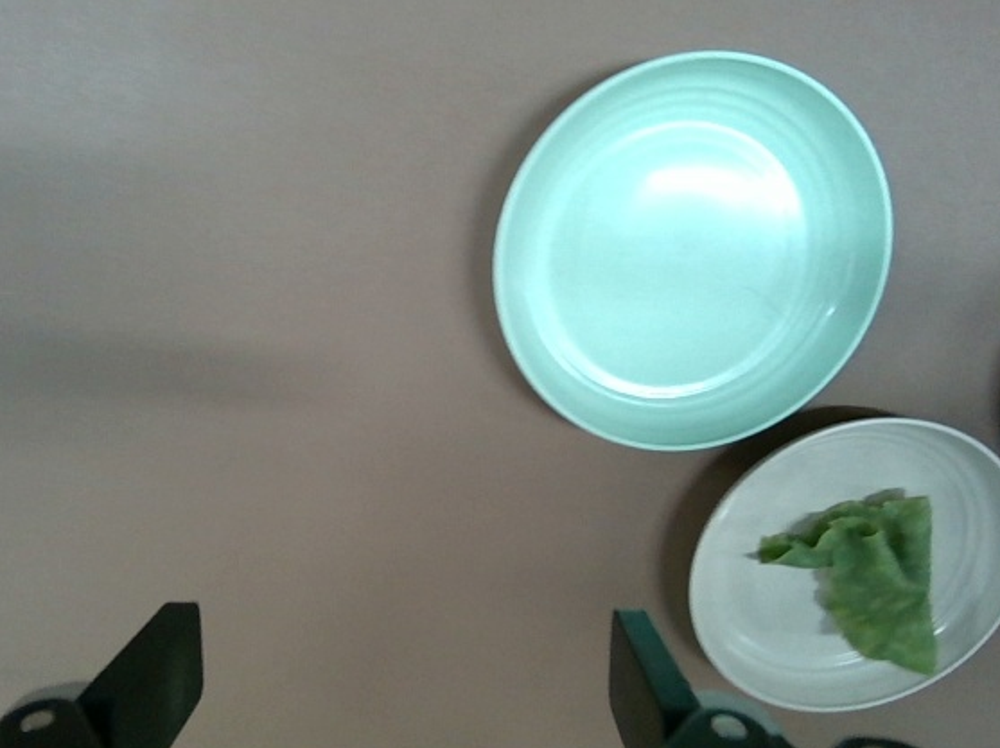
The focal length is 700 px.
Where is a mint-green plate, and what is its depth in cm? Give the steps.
Pixel: (693, 246)
Edges: (494, 251), (891, 251)
Size in the image = 891 - 494 = 397 px
Real size ~ 19.8 cm
Distance from the camera = focal length * real size / size in the image = 700 * 19.8 / 397 = 34.9 cm
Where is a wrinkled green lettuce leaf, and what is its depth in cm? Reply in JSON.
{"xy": [869, 542], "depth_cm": 39.4}
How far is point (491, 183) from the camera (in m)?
0.357
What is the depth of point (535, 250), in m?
0.354
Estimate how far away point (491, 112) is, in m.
0.347
